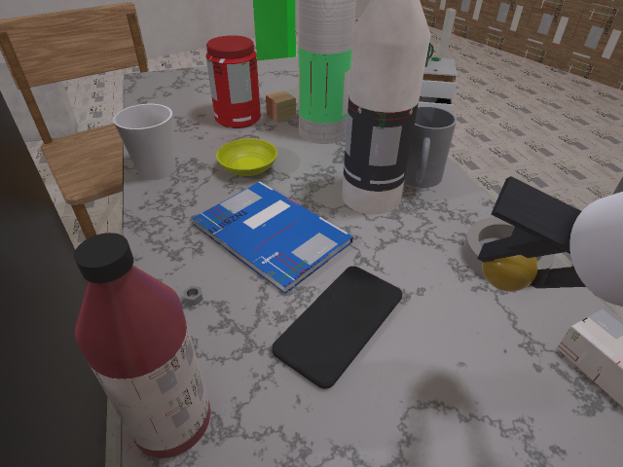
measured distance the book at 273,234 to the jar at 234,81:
32.9 centimeters
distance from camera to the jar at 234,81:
74.5 centimeters
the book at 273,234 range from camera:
56.5 centimeters
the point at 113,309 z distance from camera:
26.3 centimeters
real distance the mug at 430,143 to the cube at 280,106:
31.4 centimeters
